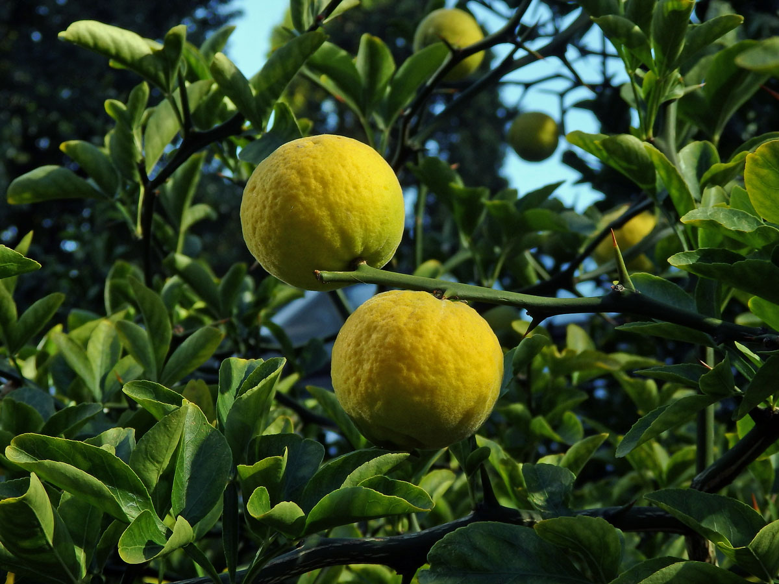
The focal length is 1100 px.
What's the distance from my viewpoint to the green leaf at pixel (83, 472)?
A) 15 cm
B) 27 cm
B
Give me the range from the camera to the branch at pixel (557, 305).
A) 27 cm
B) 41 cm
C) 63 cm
A
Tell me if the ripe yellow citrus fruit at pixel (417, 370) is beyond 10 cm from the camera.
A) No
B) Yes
B
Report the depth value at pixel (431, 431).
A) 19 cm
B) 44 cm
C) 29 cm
C
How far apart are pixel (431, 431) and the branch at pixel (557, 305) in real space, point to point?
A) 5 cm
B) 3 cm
A
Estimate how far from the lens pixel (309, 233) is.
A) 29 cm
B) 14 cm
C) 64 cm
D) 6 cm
A
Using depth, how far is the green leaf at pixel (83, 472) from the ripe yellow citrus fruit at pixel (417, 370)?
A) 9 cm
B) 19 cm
A
